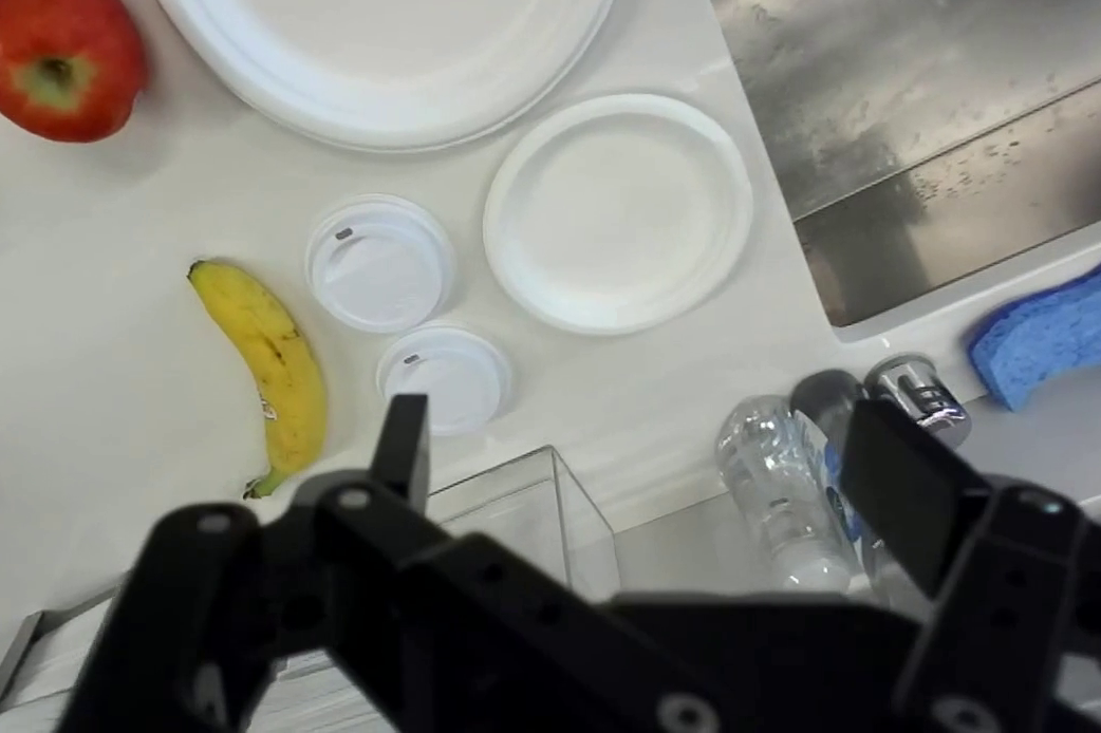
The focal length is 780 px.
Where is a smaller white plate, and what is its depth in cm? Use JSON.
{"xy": [619, 213], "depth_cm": 44.2}
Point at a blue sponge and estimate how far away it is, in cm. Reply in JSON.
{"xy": [1070, 321], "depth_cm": 47.3}
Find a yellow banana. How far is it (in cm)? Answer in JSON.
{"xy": [273, 363], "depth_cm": 46.9}
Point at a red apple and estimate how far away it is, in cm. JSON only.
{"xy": [56, 57], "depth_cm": 32.8}
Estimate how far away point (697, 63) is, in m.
0.395
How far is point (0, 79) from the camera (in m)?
0.325
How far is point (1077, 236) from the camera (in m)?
0.478
